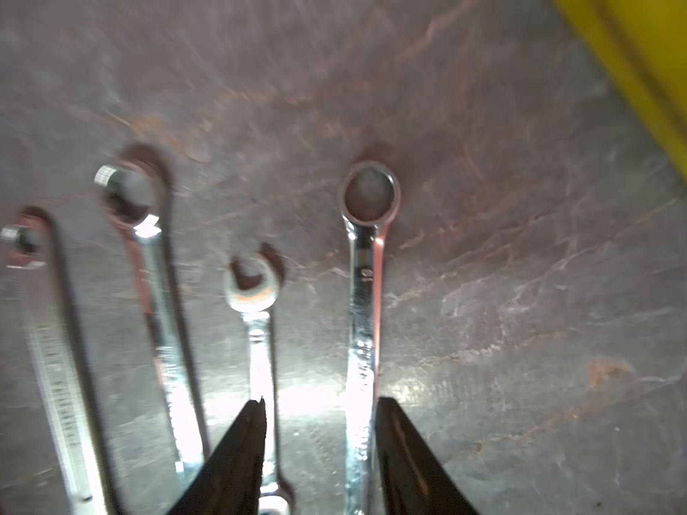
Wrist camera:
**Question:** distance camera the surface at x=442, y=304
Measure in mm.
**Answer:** 152

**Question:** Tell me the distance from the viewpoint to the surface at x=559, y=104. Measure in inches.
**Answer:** 5.5

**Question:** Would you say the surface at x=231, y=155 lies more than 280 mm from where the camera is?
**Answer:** nope

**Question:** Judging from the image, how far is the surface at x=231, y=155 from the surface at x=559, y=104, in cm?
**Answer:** 15.5

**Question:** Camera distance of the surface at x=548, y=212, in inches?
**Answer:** 5.7

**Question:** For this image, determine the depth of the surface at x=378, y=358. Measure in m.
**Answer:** 0.156

